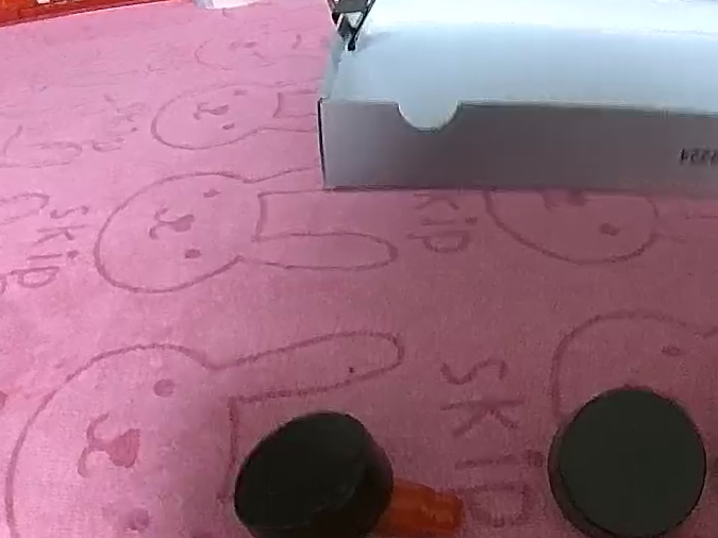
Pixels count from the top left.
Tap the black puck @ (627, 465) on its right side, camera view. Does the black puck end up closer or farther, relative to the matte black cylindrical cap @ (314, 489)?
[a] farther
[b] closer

[b]

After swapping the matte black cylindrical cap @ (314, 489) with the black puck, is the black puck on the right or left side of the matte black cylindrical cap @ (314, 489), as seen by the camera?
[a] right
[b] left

[b]

